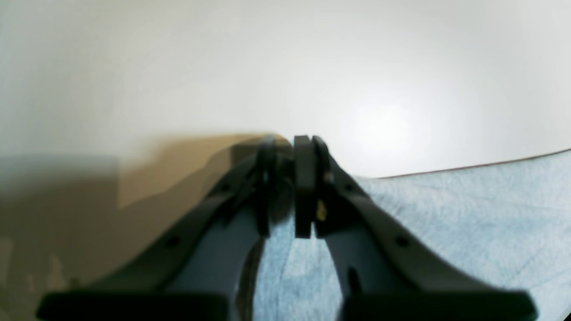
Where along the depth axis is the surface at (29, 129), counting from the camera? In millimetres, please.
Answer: 95 mm.
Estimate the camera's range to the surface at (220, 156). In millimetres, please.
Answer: 116 mm.
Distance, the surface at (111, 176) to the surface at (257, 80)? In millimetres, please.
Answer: 78 mm.
